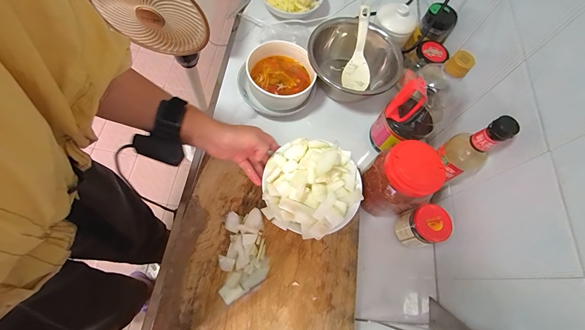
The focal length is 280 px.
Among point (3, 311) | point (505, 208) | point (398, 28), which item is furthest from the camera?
point (398, 28)

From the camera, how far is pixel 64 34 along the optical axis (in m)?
0.279

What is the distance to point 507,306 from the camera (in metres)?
0.393

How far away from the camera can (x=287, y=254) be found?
1.601 ft

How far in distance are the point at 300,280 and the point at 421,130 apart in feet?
1.124

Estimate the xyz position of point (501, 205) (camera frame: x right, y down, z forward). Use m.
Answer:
(0.339, 0.066, 0.452)

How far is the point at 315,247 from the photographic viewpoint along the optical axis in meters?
0.493

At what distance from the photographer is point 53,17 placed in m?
0.267

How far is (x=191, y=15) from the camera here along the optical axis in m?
0.547

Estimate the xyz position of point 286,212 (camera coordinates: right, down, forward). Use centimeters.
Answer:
(-1.0, 7.6, 44.7)

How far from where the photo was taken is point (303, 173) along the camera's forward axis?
45.7 cm

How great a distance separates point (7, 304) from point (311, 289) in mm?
399

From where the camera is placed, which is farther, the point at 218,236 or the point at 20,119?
the point at 218,236

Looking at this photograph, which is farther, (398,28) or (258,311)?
(398,28)

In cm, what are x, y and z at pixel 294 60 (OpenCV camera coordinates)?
(0.4, -24.1, 64.3)

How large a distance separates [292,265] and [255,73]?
408mm

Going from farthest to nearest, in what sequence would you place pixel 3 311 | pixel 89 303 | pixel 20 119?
pixel 89 303 → pixel 3 311 → pixel 20 119

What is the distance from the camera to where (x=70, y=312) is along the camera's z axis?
1.610 feet

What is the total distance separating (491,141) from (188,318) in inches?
20.63

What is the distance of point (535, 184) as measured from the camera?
0.397m

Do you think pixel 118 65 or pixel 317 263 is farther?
pixel 317 263

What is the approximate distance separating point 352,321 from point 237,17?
2.399ft

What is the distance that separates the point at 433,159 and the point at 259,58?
420 millimetres
